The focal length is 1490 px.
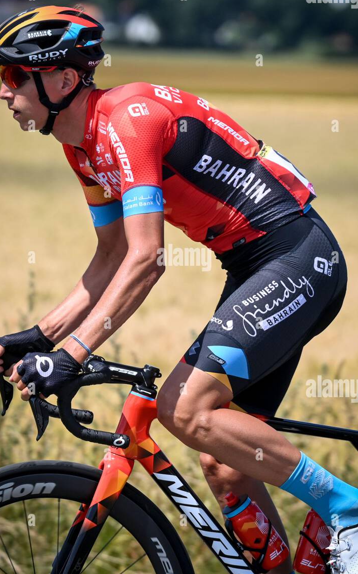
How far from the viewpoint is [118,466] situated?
544 cm

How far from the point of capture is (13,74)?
561 cm

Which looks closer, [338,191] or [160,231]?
[160,231]

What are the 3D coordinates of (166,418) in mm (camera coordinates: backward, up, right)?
(-5326, -470, -46)

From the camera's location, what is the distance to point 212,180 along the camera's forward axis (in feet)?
18.8

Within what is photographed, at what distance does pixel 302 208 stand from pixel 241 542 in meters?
1.36

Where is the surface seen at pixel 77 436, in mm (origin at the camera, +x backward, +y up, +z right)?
(-5105, -510, -348)

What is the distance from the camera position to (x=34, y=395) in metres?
4.95

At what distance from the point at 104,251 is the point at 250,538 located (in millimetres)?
1364

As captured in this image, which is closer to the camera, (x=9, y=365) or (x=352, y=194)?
(x=9, y=365)

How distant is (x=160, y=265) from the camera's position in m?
5.31

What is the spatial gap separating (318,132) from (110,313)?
198 feet

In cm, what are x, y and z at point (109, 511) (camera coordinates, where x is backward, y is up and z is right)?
(-545, -82, -25)

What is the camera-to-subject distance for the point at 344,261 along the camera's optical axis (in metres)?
5.89

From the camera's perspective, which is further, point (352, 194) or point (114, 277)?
point (352, 194)

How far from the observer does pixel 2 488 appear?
525 cm

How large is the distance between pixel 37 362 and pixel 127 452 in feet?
2.40

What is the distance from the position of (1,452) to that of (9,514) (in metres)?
0.63

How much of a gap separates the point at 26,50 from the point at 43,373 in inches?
50.0

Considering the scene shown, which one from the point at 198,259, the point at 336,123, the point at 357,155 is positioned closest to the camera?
the point at 336,123

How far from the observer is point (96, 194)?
20.5 ft

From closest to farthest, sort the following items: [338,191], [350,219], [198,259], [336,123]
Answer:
[336,123], [198,259], [350,219], [338,191]

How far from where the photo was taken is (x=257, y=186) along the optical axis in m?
5.82
